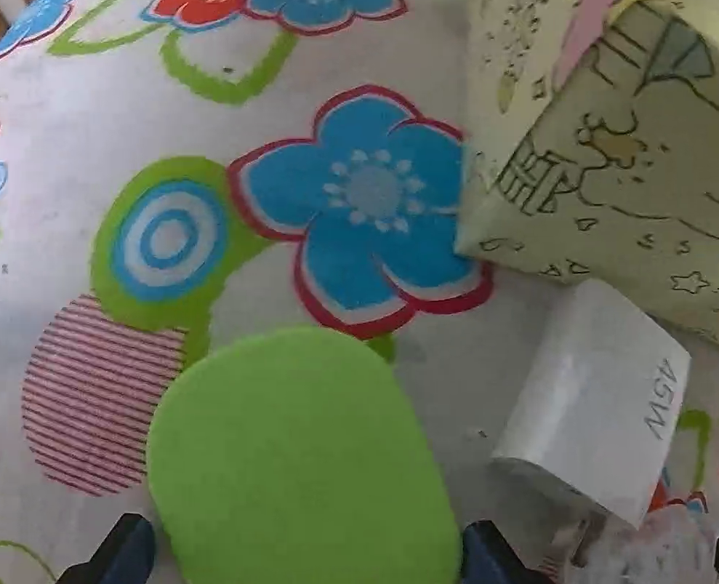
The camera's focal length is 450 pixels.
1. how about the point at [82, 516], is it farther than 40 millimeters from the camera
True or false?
True
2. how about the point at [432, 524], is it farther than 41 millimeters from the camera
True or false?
True
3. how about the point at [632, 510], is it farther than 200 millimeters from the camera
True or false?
False
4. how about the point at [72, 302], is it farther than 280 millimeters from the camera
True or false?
False
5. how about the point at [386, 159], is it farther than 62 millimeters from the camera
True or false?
True
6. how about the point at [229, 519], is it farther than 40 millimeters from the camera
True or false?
True
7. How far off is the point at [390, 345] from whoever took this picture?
123 millimeters
